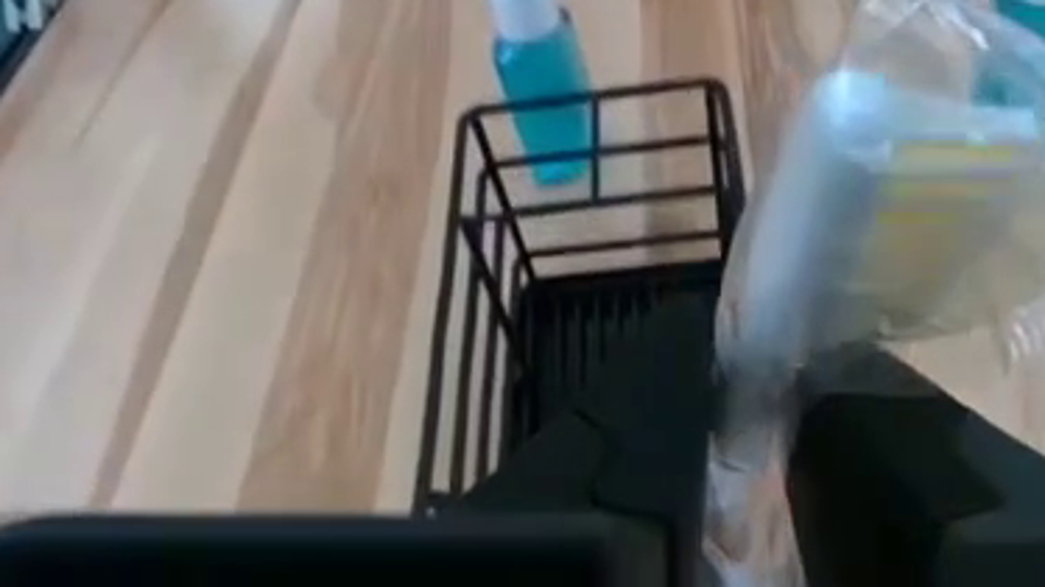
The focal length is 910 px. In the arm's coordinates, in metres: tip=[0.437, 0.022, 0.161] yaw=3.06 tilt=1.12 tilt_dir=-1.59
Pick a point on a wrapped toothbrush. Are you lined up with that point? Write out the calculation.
Wrapped toothbrush: at (881, 202)
Spot straight below the gripper: below the image
Error right in the image ≈ 0.014 m
Error up in the image ≈ -0.005 m, after correcting for the viewing angle (in raw pixels, the point is above the landing spot)
Image right, in the arm's axes = (cos(yaw), sin(yaw)) = (cos(3.06), sin(3.06)) = (-0.997, 0.082)
Image up, in the arm's axes = (-sin(yaw), cos(yaw)) = (-0.082, -0.997)
Move = error right · image right + error up · image up = 0.014 · (-0.997, 0.082) + (-0.005) · (-0.082, -0.997) = (-0.014, 0.006) m
New position = tip + move = (0.437, 0.022) + (-0.014, 0.006) = (0.423, 0.028) m
Length of the move = √((-0.014)² + 0.006²) = 0.015 m
Lined up (within 0.02 m)? 0.015 < 0.02, so yes
